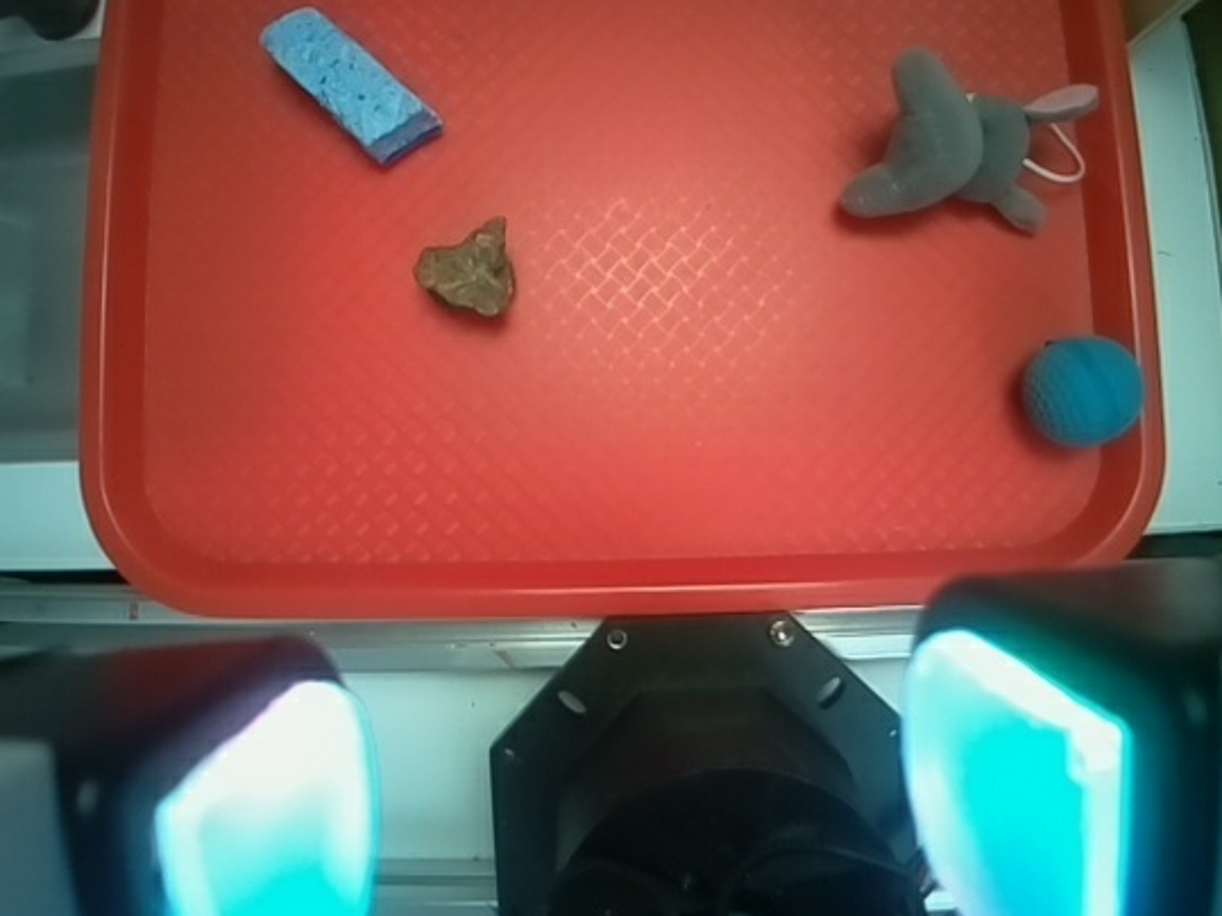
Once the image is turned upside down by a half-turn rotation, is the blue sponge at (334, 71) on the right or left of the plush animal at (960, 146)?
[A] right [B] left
A
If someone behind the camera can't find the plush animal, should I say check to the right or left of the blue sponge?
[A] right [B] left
A
